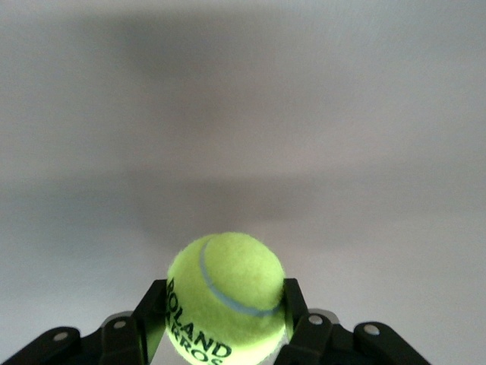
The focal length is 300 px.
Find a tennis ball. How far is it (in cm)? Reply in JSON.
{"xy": [225, 313], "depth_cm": 12.2}
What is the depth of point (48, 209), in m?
0.237
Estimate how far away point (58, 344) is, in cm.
9.9
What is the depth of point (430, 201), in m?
0.222
